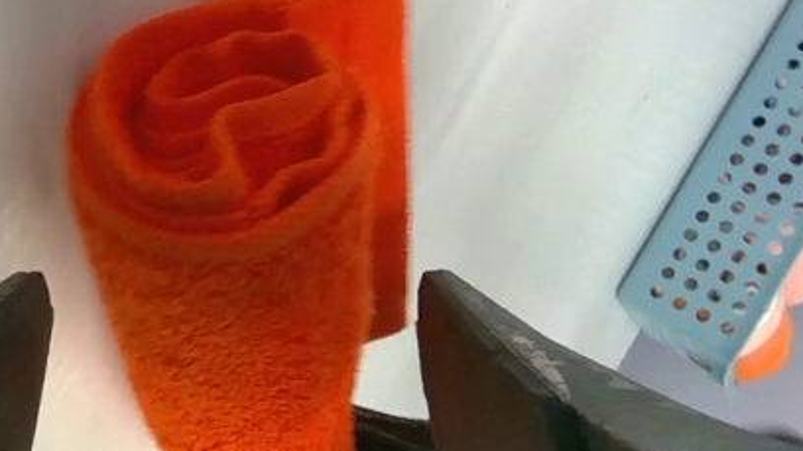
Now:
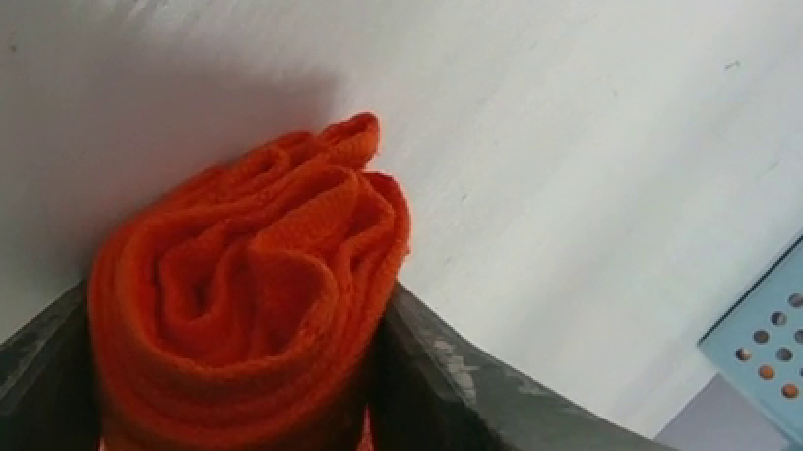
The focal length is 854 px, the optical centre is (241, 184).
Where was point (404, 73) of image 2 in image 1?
out of view
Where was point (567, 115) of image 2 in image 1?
[473, 24]
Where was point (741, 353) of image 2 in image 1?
[655, 291]
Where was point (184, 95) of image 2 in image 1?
out of view
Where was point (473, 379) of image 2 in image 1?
on the gripper
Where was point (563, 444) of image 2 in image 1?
on the gripper
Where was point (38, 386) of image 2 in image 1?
on the gripper
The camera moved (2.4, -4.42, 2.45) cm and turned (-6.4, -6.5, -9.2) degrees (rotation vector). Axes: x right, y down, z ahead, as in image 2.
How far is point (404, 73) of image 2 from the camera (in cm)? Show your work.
Same point in image 1: out of view, so can't triangulate
Depth by eye ≈ 16.1 cm
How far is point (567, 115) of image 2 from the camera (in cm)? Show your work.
Same point in image 1: (473, 24)
Lens distortion: small
Corrected for the turn = (473, 24) rotated by (6.4, 6.5, 9.2) degrees = (621, -35)
Shift in y = -35 - 115 = -150 px
Pixels from centre = -35 - 184 = -219 px
Depth = (focal length * move down - pixels from centre * move ahead) / shift = (854 * (-4.42) - (-219) * 2.45) / (-150) = (-3774.68 - (-536.55)) / (-150) = -3238.13 / (-150) = 21.6 cm
